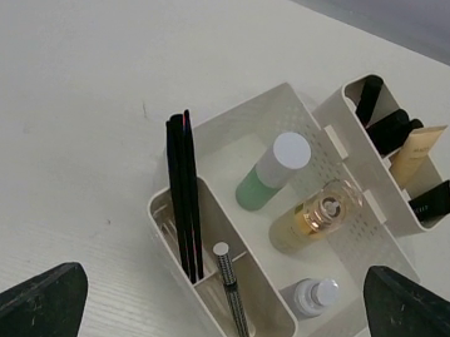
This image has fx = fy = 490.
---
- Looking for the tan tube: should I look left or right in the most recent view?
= right
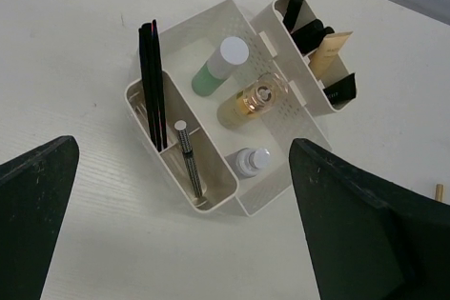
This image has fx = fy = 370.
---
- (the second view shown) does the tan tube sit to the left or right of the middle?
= right
